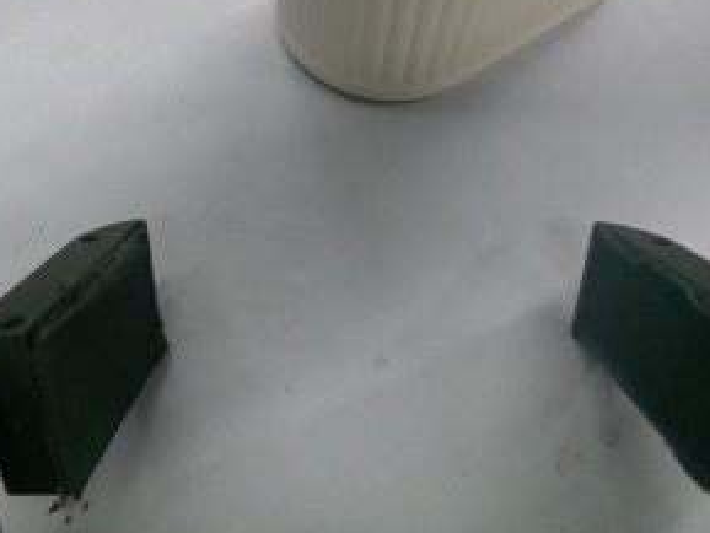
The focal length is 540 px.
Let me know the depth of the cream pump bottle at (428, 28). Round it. 11 centimetres
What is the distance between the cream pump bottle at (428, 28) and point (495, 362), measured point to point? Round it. 7 centimetres
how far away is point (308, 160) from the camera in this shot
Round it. 12 centimetres
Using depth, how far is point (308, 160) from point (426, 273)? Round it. 4 centimetres
